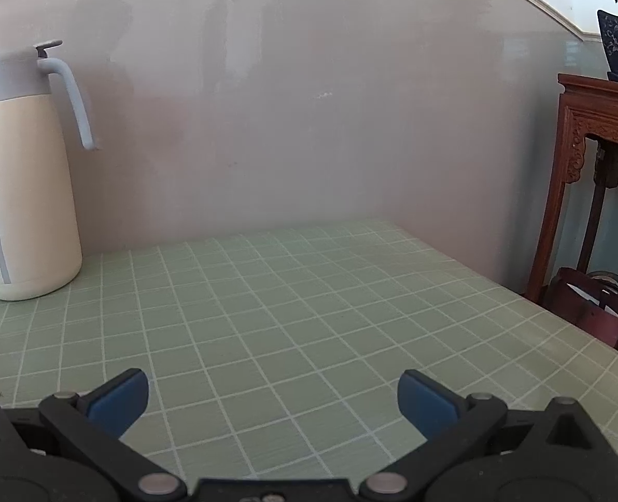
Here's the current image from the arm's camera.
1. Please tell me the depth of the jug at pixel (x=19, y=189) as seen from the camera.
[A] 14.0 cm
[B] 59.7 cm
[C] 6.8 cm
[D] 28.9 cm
D
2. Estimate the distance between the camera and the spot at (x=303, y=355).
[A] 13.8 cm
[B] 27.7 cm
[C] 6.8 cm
B
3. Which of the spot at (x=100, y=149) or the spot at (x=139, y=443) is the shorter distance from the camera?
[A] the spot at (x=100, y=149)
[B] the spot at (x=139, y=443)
B
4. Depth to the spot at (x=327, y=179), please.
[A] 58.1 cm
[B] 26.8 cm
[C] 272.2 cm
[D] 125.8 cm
A
